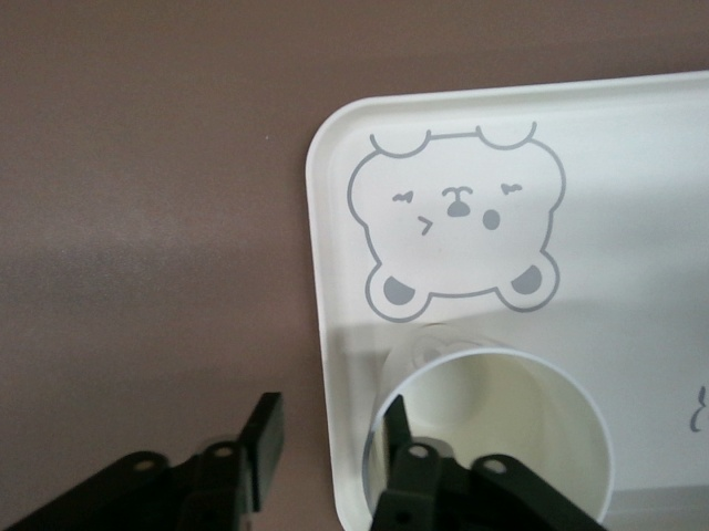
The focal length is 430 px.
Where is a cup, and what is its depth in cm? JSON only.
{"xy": [479, 395], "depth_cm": 21.0}
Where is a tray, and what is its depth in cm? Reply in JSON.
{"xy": [530, 216], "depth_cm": 20.5}
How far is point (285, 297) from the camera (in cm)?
20.9
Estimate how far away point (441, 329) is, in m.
0.206
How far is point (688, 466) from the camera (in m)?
0.215
